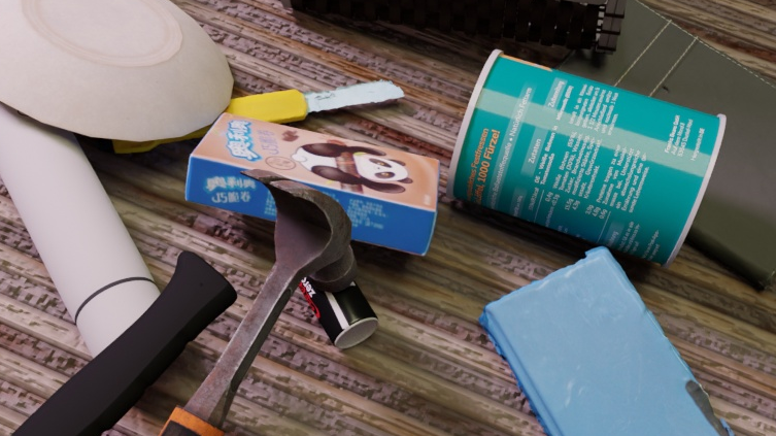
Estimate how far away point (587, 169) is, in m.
0.55
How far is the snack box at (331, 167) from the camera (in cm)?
59.8
